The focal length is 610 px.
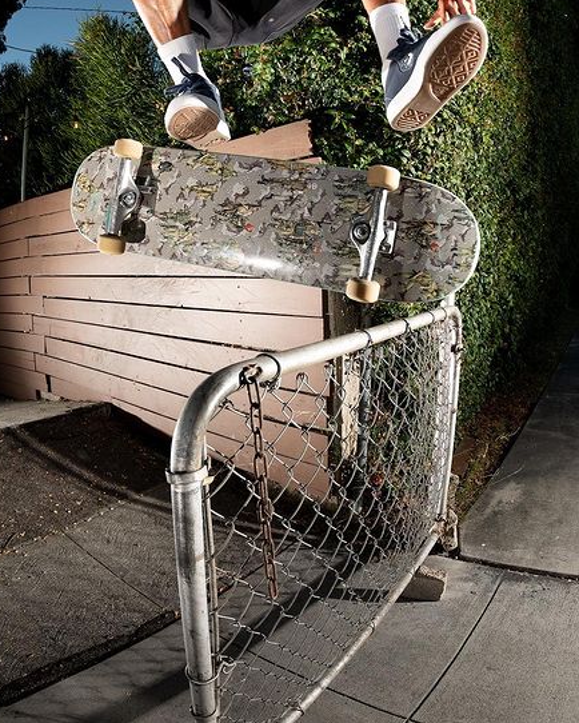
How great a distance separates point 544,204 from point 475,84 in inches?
100

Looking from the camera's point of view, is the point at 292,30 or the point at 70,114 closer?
the point at 292,30

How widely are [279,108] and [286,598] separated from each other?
2.34 meters

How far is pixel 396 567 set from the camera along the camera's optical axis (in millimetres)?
2683

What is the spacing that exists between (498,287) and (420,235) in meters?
2.67

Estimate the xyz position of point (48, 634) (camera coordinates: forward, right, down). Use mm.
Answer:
(2558, -980, 1094)

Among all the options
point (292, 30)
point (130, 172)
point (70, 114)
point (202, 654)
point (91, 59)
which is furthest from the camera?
point (70, 114)

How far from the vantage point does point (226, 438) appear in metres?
3.65

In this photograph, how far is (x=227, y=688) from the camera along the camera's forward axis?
2189 mm

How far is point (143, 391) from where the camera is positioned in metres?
4.20

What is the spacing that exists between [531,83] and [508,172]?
1.26 metres

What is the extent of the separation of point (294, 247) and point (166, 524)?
187 centimetres

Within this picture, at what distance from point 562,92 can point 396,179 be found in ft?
19.7

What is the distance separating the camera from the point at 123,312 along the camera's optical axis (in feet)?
13.8

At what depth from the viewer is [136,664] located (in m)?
2.34

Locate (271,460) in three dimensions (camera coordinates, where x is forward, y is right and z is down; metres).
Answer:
(3.12, -0.09, 0.49)

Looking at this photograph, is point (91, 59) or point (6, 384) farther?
point (6, 384)

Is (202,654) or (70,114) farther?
(70,114)

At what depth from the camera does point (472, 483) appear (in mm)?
3620

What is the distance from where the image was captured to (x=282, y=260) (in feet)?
7.27

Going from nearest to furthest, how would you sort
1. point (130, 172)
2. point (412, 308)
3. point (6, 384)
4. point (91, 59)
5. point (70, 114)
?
point (130, 172) < point (412, 308) < point (91, 59) < point (70, 114) < point (6, 384)

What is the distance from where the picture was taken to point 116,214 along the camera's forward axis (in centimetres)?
222

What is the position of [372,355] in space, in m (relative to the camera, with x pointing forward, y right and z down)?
(3.05, 0.41, -0.04)
